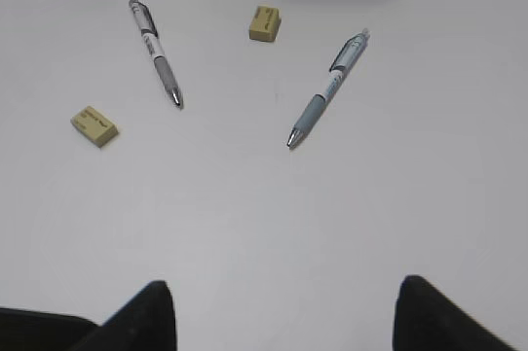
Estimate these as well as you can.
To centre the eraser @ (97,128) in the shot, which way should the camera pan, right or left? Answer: left
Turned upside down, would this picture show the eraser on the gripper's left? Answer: no
